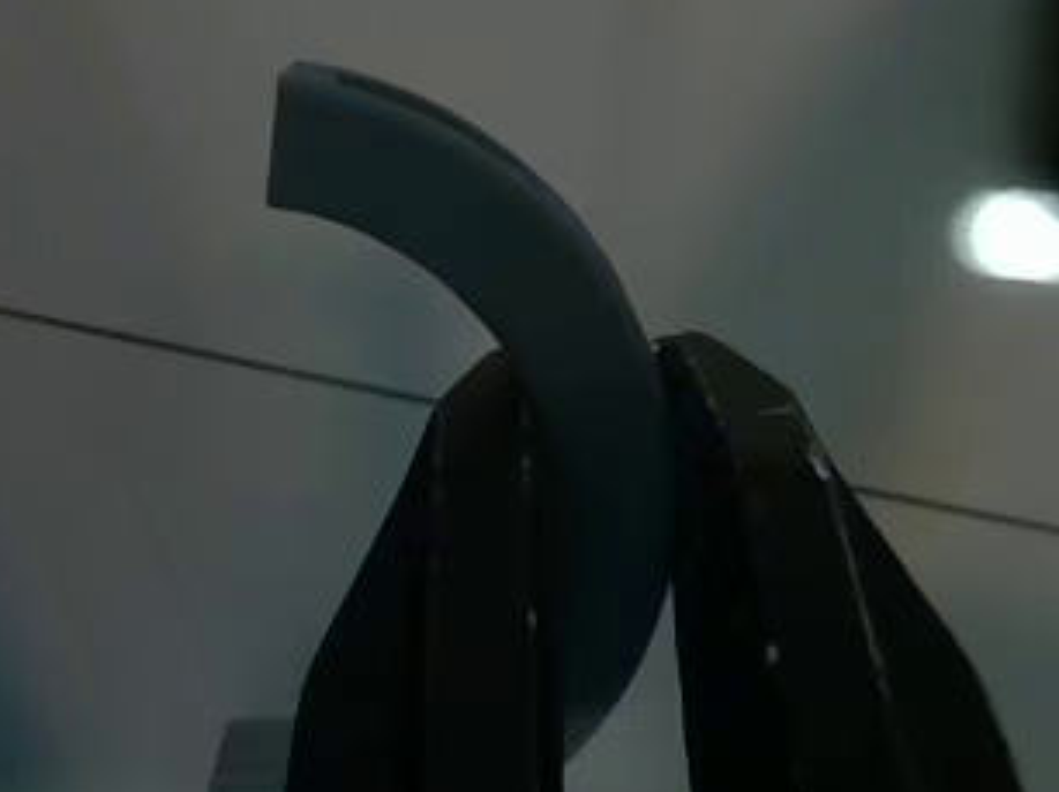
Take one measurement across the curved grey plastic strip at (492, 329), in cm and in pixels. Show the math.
Actual span ~ 4.3 cm
Edge pixels: (354, 75), (653, 625)
Span in the image = sqrt((653 - 354)**2 + (625 - 75)**2) = 626 px
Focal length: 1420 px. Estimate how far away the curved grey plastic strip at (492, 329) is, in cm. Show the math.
Distance = focal length * actual span / span in the image = 1420 * 4.3 / 626 = 9.8 cm
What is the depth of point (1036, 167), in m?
0.612
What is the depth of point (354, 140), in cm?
9.3
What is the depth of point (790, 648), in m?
0.074
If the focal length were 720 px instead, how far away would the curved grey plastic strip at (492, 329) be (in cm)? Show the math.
Distance = focal length * actual span / span in the image = 720 * 4.3 / 626 = 4.9 cm
